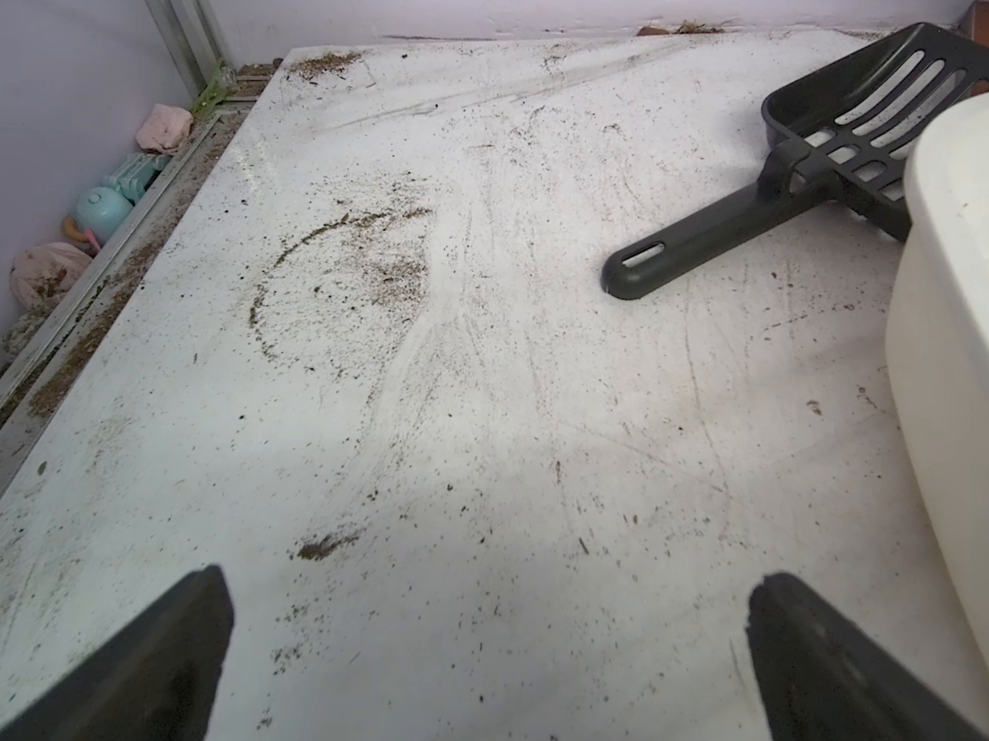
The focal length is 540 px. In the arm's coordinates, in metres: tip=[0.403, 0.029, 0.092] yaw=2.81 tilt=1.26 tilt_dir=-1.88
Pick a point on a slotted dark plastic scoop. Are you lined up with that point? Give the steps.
Slotted dark plastic scoop: at (847, 130)
Where the gripper would land, going straight down: (517, 702)
Gap right in the picture ≈ 0.192 m
Gap up in the picture ≈ 0.242 m
Picture right, in the arm's axes = (cos(yaw), sin(yaw)) = (cos(2.81), sin(2.81)) = (-0.946, 0.326)
Picture up, in the arm's axes = (-sin(yaw), cos(yaw)) = (-0.326, -0.946)
Move = gap right × picture right + gap up × picture up = 0.192 × (-0.946, 0.326) + 0.242 × (-0.326, -0.946) = (-0.261, -0.166) m
Target = tip + move = (0.403, 0.029) + (-0.261, -0.166) = (0.142, -0.137) m
Length of the move = √((-0.261)² + (-0.166)²) = 0.309 m
Lined up (within 0.02 m)? 0.309 ≥ 0.02, so no
